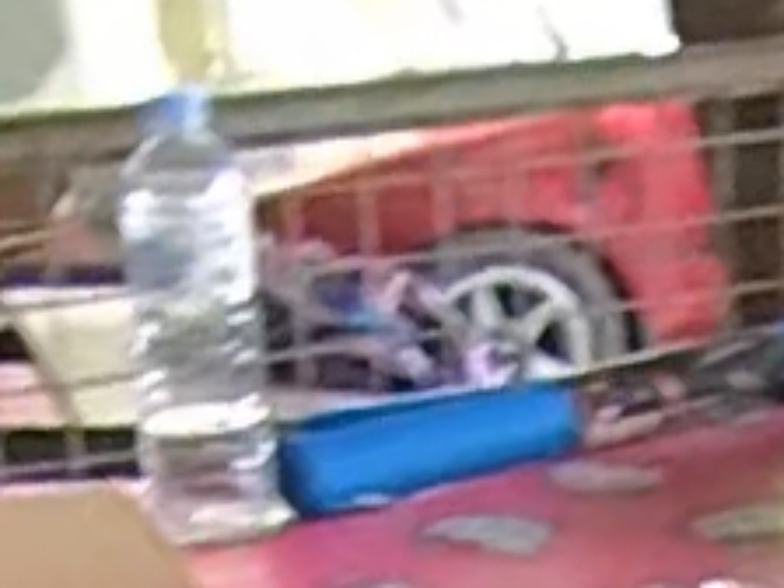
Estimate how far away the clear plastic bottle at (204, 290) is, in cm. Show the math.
Edge pixels: (166, 94), (221, 542)
Actual size ≈ 27.6 cm
Size in the image = √((221 - 166)² + (542 - 94)²) = 451 px
Focal length ≈ 1960 px
Depth = focal length · actual size / size in the image = 1960 · 27.6 / 451 = 119.9 cm
